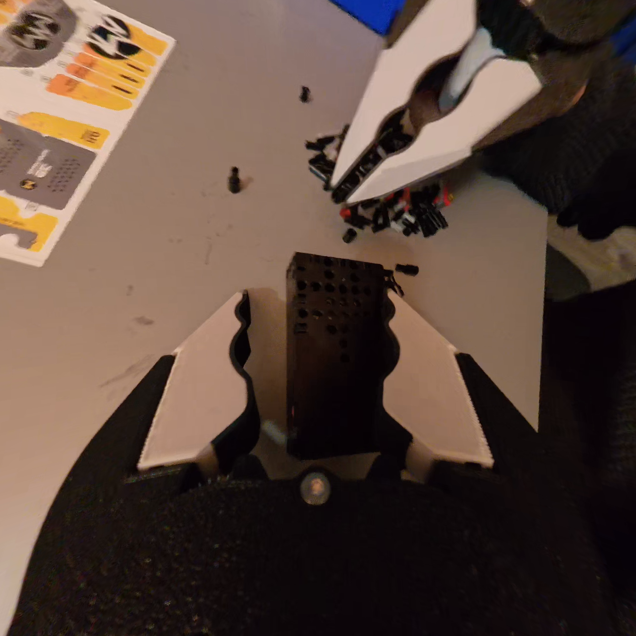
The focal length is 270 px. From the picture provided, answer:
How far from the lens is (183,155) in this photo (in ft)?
0.559

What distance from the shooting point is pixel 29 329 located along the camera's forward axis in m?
0.119

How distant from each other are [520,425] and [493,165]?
1.073 feet

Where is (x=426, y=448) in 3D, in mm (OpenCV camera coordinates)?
(25, 31, 63)

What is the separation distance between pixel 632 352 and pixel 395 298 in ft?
0.606

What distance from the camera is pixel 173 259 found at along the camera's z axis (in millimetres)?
149

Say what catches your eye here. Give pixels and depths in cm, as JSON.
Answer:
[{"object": "black perforated block", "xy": [335, 344], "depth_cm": 13.9}]

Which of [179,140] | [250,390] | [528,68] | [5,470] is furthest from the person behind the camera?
[179,140]

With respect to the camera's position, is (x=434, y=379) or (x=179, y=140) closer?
(x=434, y=379)

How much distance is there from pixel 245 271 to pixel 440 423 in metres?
0.131

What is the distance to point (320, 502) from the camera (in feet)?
0.169

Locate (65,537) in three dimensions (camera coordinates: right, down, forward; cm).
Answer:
(-4.6, 4.0, 4.8)

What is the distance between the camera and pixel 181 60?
0.628 ft

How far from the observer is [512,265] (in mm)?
247

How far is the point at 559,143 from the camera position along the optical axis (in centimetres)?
25.3

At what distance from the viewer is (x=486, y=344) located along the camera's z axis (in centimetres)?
20.7

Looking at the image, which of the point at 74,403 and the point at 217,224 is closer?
the point at 74,403

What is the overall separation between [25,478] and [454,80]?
28.4 centimetres
